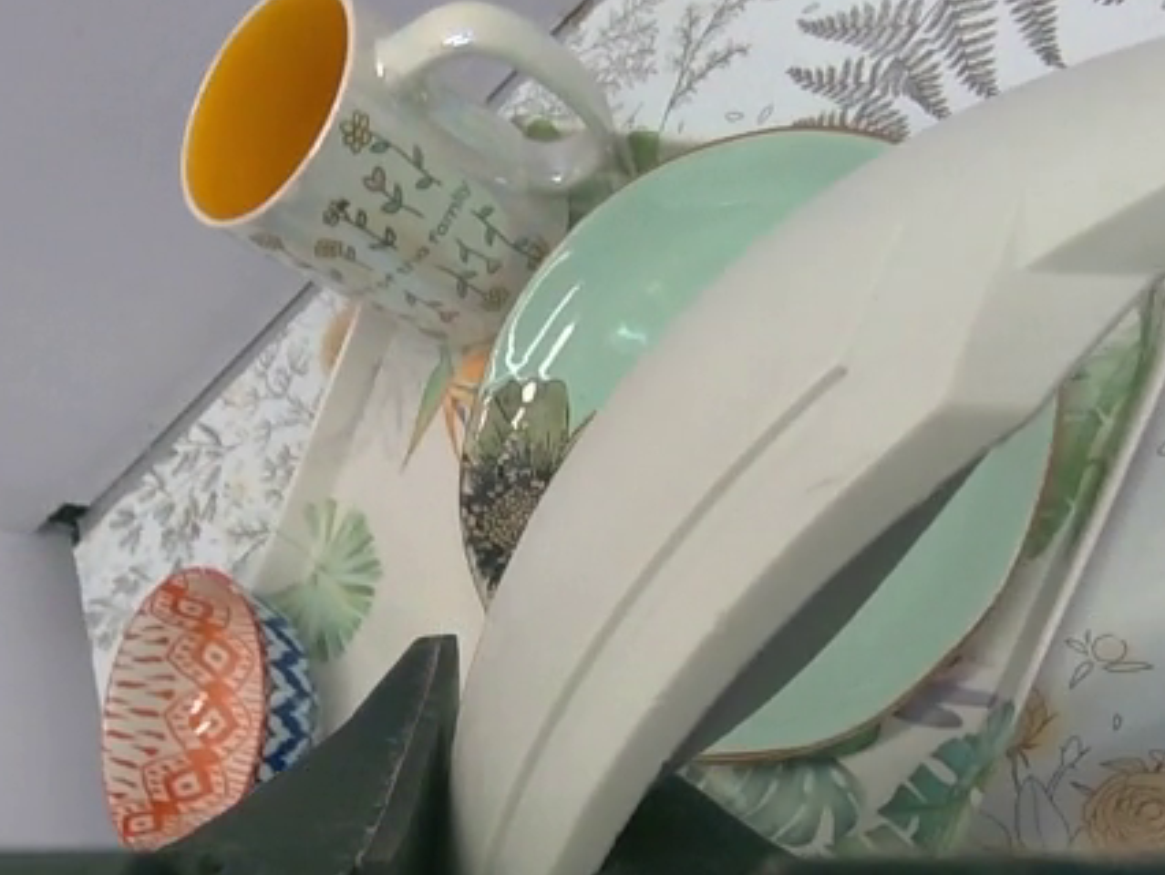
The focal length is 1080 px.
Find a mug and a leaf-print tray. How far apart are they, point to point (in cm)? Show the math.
Mug: pixel (378, 181), depth ~ 34.0 cm
Leaf-print tray: pixel (359, 559), depth ~ 45.4 cm
Offset across the image ~ 12.4 cm
Depth offset = 45.4 - 34.0 = 11.4 cm
Straight-line distance = sqrt(offset across the image**2 + depth offset**2) = sqrt(12.4**2 + 11.4**2) = 16.8 cm
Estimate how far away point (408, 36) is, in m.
0.326
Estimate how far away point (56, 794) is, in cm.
56.6
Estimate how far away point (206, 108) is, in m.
0.376
